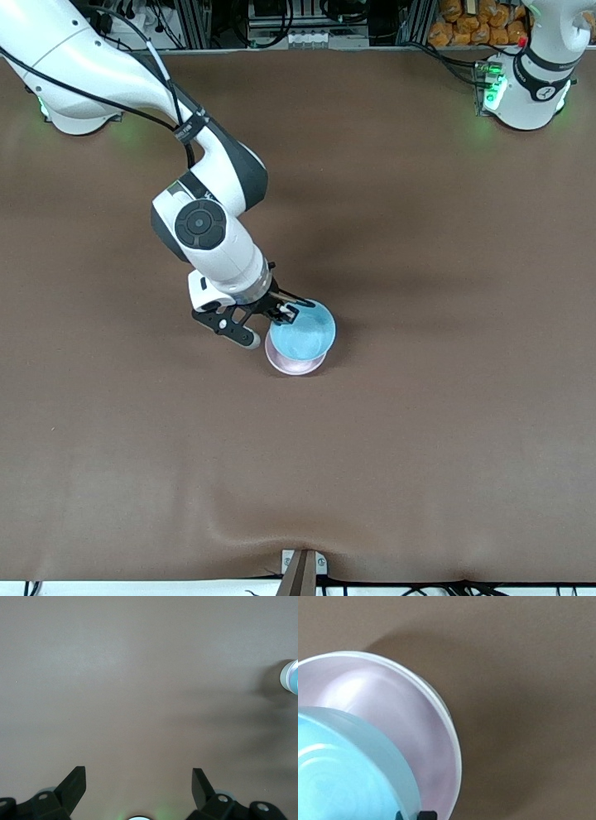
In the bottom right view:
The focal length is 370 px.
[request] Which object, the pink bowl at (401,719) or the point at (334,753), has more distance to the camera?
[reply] The pink bowl at (401,719)
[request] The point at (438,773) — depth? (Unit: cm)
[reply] 22.8 centimeters
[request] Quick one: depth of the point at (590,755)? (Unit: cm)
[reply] 22.0 centimeters
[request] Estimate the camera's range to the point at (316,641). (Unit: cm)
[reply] 23.9 centimeters
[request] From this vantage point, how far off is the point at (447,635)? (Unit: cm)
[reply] 22.2 centimeters
